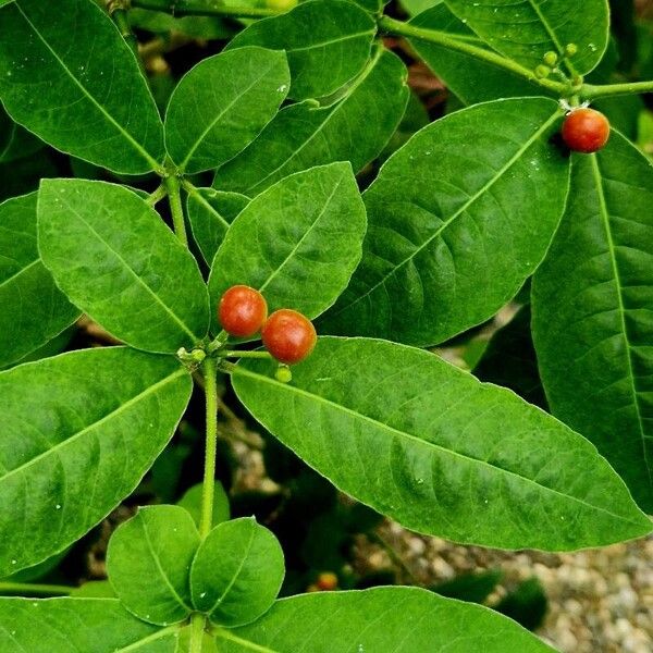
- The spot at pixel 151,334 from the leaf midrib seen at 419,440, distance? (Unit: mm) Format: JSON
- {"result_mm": 39}
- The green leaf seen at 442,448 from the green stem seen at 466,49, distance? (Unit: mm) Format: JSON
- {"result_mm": 69}
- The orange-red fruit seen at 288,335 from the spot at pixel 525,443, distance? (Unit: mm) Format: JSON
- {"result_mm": 35}
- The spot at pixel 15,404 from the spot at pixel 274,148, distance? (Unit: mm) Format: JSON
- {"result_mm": 72}
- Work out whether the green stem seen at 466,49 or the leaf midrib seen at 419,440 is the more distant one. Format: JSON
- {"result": "green stem"}
